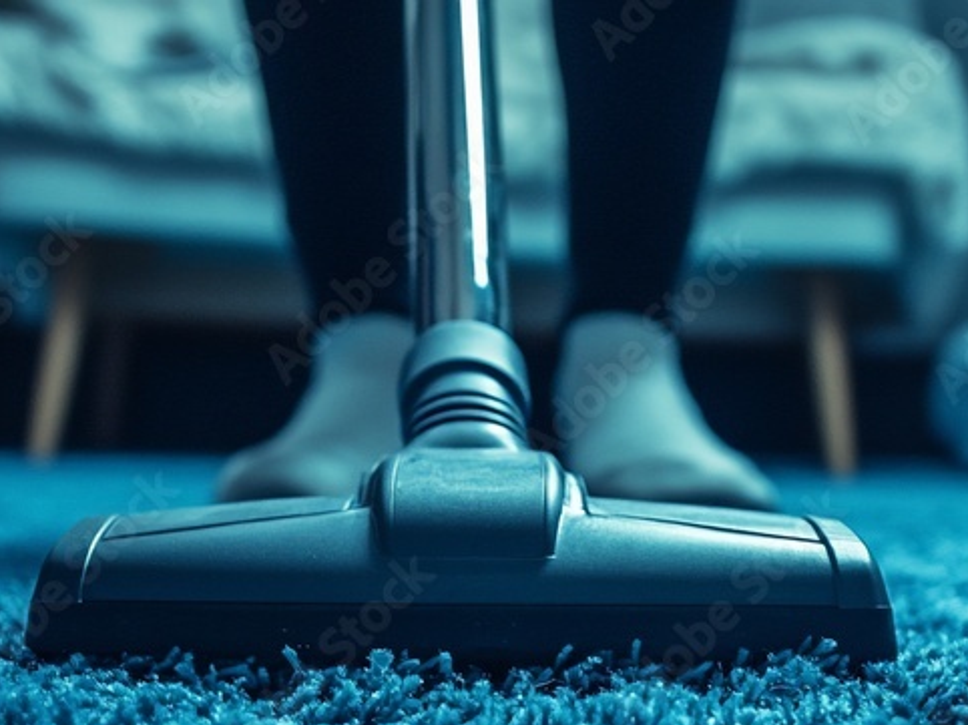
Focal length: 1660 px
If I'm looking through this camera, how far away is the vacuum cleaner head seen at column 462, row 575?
20.8 in

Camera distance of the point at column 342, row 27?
27.0 in

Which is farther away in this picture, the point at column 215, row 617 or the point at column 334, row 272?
The point at column 334, row 272

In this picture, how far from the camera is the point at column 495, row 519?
20.8 in

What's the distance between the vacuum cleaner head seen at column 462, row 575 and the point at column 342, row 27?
11.1 in

